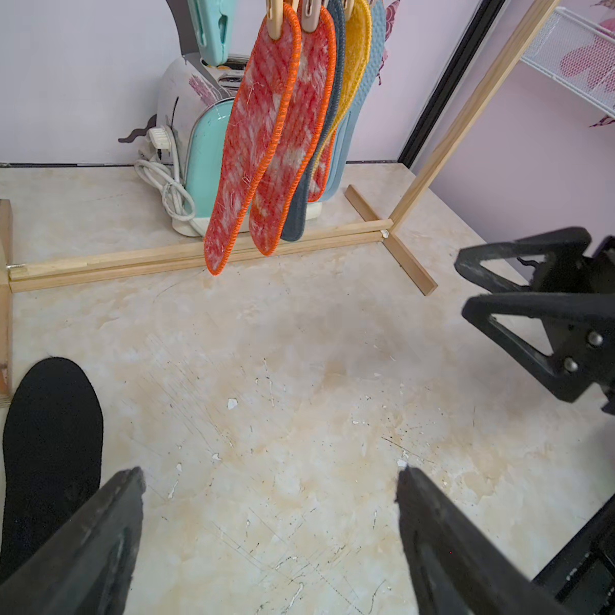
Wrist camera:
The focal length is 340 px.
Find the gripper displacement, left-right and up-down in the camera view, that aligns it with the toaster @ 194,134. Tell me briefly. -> It needs 3.4 inches left and 2.5 inches up.
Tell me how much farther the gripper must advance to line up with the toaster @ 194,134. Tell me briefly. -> Around 15.8 inches forward.
